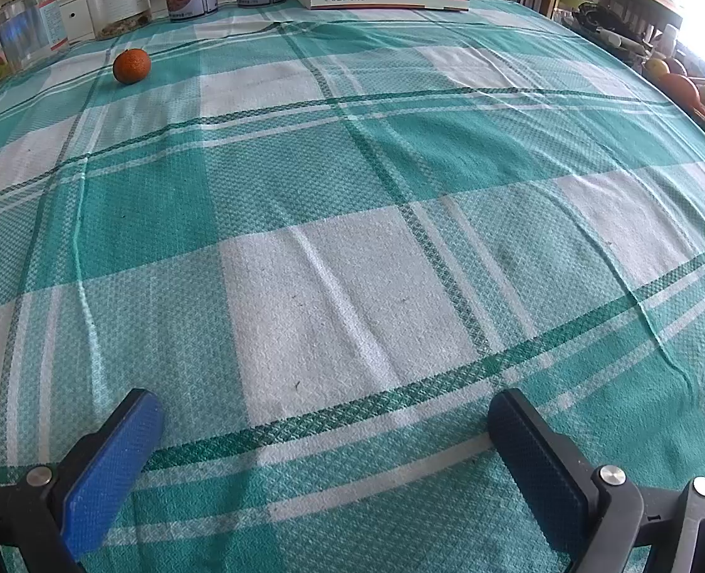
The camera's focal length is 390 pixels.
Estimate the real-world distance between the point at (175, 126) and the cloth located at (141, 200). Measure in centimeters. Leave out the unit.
6.4
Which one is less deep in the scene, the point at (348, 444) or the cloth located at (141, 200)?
point at (348, 444)
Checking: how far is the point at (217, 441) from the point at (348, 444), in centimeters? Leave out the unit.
3.8
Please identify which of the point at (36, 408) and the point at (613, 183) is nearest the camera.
point at (36, 408)
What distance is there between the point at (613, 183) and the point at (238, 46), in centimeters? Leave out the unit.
30.7
